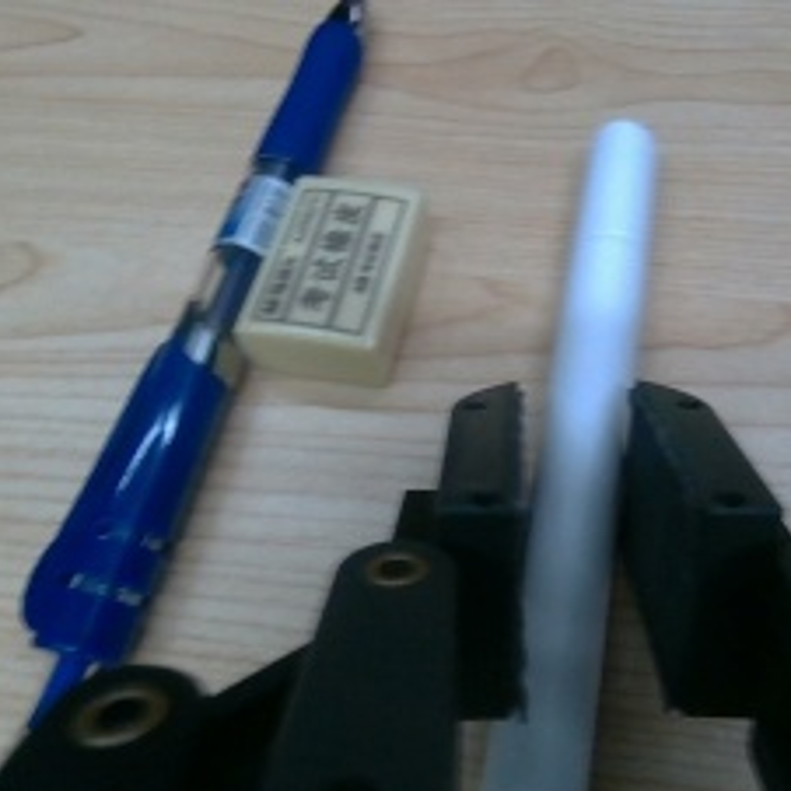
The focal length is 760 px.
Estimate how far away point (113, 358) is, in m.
0.127
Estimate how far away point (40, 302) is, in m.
0.132
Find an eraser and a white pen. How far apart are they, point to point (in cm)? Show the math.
Eraser: pixel (337, 278), depth ≈ 11.7 cm
White pen: pixel (600, 316), depth ≈ 10.2 cm
Difference in the image plane ≈ 3.9 cm
Depth difference = 11.7 − 10.2 = 1.5 cm
Distance = √(difference in the image plane² + depth difference²) = √(3.9² + 1.5²) = 4.2 cm
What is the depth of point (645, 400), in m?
0.092
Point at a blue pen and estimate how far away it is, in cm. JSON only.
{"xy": [190, 369], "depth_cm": 11.4}
